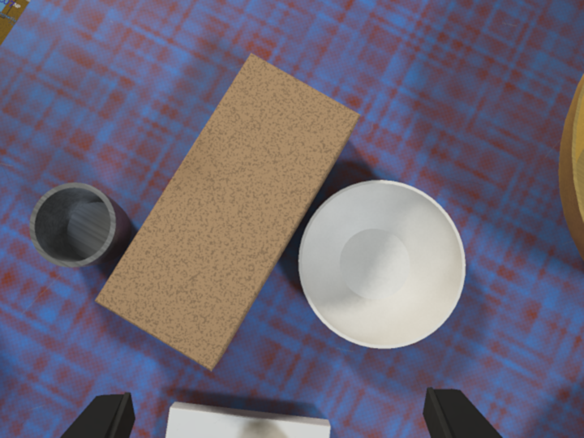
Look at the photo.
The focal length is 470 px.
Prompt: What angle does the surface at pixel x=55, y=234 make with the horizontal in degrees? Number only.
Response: 84

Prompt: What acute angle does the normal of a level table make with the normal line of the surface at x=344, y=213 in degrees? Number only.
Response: 39

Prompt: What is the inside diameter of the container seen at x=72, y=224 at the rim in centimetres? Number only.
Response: 4

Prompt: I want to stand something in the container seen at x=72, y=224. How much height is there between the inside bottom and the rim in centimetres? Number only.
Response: 3

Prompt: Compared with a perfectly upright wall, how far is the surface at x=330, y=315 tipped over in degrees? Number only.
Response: 42

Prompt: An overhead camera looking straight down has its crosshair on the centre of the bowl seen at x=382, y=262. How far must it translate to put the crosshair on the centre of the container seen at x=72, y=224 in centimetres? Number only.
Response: 15

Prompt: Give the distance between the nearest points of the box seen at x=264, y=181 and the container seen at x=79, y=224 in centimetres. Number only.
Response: 1

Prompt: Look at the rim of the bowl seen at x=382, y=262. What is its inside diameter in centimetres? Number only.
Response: 8

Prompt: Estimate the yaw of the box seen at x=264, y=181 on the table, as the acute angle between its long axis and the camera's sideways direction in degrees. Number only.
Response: 60

